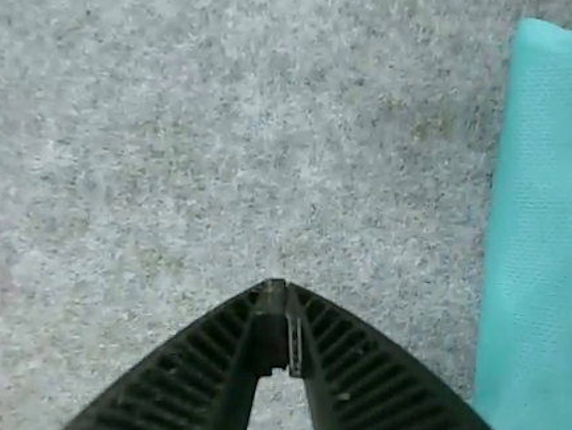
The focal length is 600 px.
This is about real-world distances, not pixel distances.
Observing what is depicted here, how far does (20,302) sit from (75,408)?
0.04 m

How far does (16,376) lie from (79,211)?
0.194 feet

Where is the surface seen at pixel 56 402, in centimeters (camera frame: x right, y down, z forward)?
(-7.2, 5.9, 19.5)

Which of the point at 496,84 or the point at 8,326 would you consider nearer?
the point at 496,84

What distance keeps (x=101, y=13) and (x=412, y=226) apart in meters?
0.10

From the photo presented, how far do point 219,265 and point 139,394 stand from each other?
8.5 cm

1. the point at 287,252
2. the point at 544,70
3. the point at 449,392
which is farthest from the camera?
the point at 287,252

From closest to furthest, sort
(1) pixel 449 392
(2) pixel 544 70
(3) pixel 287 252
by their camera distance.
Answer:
(1) pixel 449 392, (2) pixel 544 70, (3) pixel 287 252

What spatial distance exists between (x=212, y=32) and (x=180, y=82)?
1.6 centimetres

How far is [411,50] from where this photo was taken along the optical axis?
0.16 metres

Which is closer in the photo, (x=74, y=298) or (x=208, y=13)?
(x=208, y=13)

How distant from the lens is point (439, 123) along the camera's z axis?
0.538ft

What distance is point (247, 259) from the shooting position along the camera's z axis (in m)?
0.18

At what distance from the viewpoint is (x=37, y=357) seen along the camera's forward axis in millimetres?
191

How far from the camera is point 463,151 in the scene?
0.545 ft

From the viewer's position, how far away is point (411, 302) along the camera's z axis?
180mm

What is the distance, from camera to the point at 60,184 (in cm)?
17.4

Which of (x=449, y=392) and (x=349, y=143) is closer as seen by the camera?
(x=449, y=392)

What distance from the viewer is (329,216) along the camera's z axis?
0.569 feet

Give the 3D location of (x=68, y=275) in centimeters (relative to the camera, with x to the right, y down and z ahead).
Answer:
(-6.4, 1.8, 18.3)

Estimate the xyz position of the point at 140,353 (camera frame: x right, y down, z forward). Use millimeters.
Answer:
(-44, 42, 189)

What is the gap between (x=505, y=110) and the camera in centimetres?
16.1

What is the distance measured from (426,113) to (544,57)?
0.03 m
